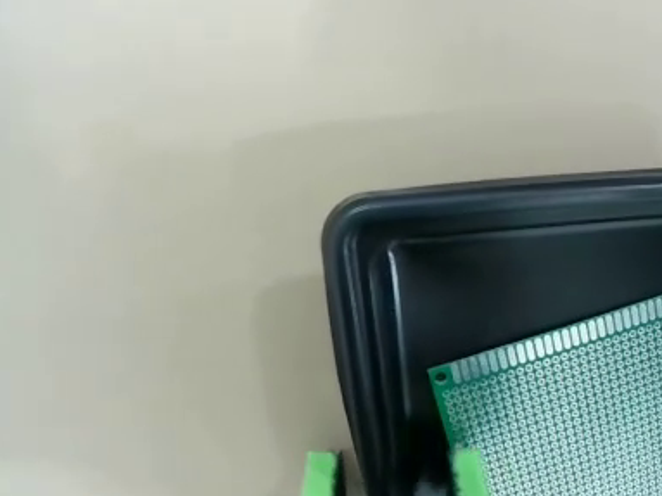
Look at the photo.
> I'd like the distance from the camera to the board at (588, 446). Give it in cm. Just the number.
15.3
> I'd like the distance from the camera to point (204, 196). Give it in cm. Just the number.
14.9
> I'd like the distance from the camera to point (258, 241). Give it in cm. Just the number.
15.0
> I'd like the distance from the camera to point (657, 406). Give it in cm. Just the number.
15.5
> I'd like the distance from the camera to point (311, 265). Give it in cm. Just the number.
15.2
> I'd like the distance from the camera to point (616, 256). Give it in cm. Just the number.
14.0
